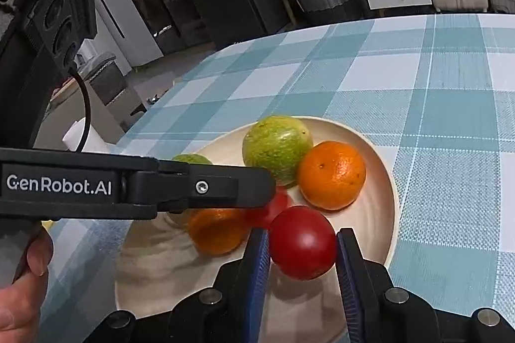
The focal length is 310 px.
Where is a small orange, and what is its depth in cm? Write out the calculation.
Position in the image: (332, 173)
Edges: (302, 160), (361, 190)
Span in the image = √((361 − 302)² + (190 − 160)²) = 66 px
True span ≈ 3.9 cm
Distance = focal length × true span / span in the image = 310 × 3.9 / 66 = 18.3 cm
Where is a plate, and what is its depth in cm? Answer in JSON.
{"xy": [160, 267], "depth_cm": 20.1}
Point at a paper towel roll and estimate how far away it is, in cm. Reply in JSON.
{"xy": [72, 137], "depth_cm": 50.3}
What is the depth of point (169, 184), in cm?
10.2
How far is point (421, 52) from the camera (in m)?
0.301
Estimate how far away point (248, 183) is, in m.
0.142
